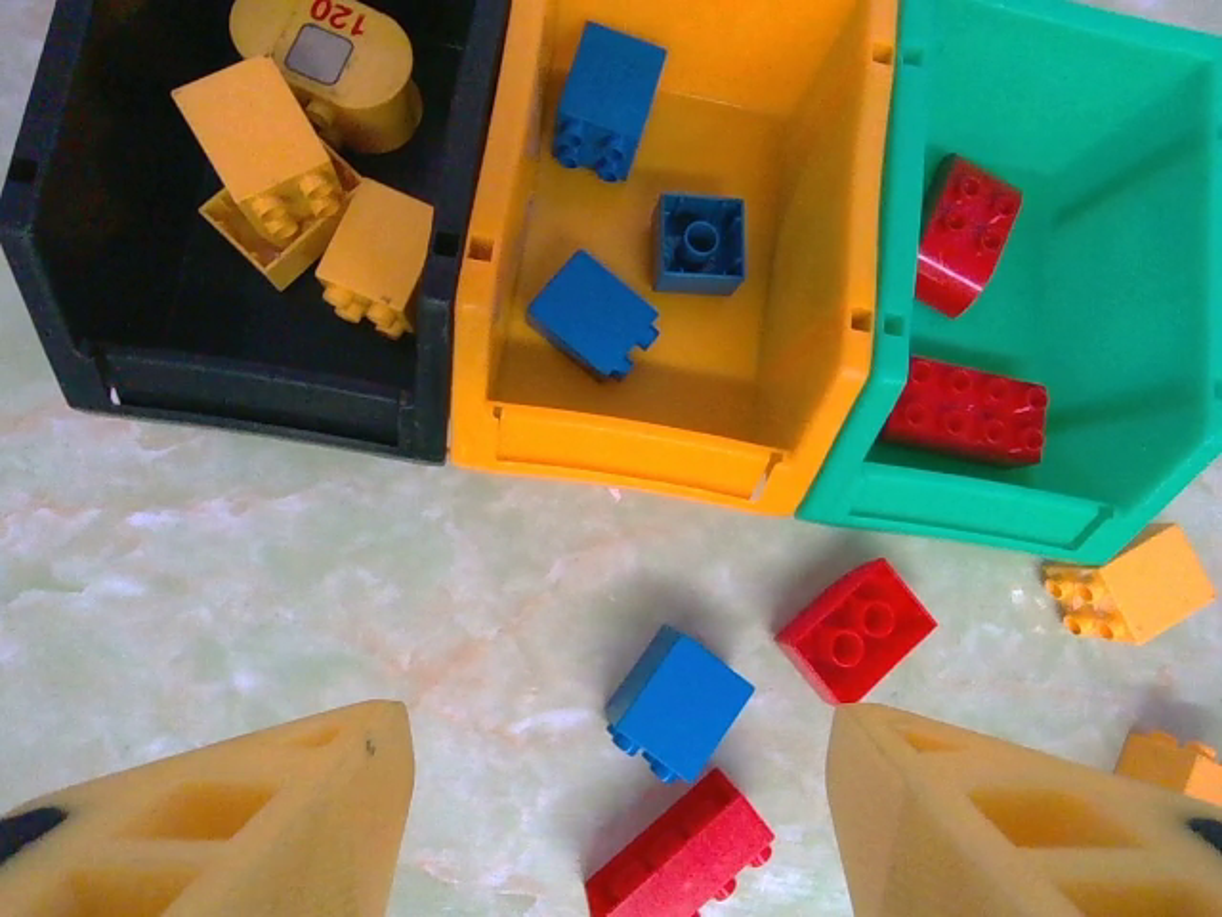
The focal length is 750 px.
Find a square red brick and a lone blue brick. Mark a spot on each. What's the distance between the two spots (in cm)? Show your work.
Square red brick: pixel (858, 627), depth ≈ 27.2 cm
Lone blue brick: pixel (678, 705), depth ≈ 24.9 cm
Difference in the image plane ≈ 7.0 cm
Depth difference = 27.2 - 24.9 = 2.3 cm
Distance = √(difference in the image plane² + depth difference²) = √(7.0² + 2.3²) = 7.4 cm
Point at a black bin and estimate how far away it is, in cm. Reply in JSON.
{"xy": [251, 392], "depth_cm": 23.5}
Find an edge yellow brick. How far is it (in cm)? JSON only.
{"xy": [1175, 767], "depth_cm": 27.6}
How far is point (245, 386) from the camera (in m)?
0.23
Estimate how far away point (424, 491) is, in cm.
27.7
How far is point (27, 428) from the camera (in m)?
0.26
